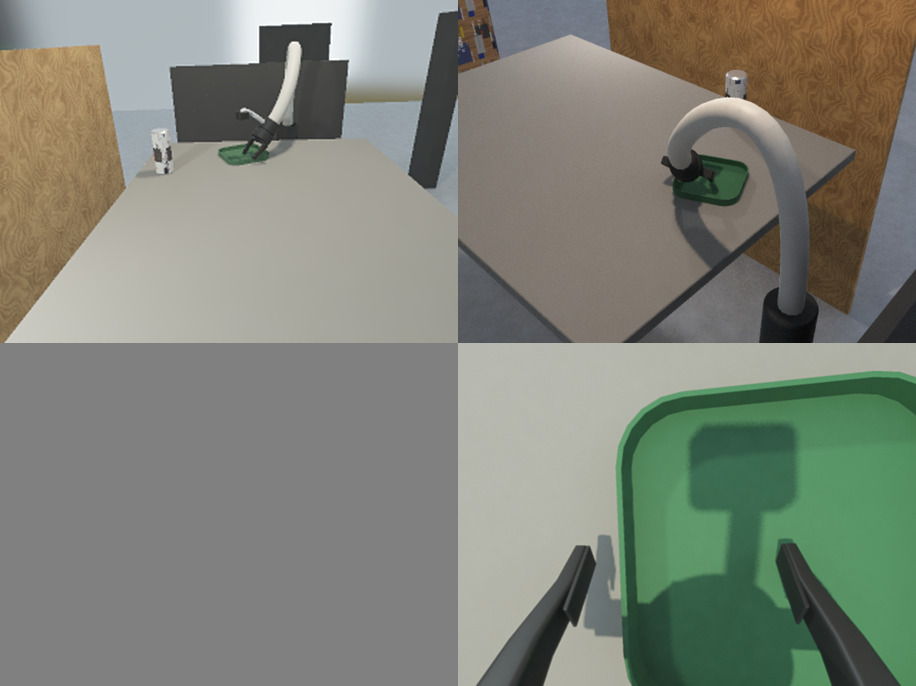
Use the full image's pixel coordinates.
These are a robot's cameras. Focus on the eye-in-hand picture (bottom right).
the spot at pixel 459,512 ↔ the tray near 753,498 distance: 0.160 m
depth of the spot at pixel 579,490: 0.142 m
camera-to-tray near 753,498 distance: 0.129 m
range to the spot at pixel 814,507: 0.126 m
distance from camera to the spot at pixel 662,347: 0.141 m
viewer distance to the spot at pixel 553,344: 0.147 m
